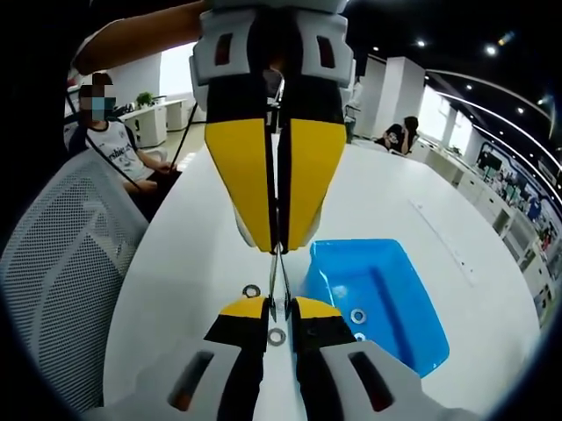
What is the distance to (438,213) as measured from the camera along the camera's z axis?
0.392 m

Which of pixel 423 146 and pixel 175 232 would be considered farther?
pixel 423 146

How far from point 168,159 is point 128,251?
252.5 centimetres

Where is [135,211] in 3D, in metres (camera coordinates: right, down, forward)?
(-0.226, -0.004, 0.220)

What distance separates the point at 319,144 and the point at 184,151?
2.936m

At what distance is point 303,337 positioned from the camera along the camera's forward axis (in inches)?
2.59

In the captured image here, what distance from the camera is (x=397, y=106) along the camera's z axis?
9.789 ft

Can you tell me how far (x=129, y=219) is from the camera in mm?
210

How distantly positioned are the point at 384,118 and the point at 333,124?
449.1cm

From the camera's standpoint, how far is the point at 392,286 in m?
0.193

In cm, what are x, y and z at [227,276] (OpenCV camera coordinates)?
(-6.3, 7.2, 20.0)

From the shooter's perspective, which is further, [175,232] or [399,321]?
[175,232]

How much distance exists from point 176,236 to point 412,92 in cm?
485.6

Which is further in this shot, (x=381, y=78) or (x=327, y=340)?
(x=381, y=78)

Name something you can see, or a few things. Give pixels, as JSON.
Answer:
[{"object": "mesh chair", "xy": [61, 272]}]

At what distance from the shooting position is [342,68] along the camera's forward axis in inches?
2.37

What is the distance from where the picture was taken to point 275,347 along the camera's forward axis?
14.2cm

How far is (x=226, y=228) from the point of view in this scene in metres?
0.262
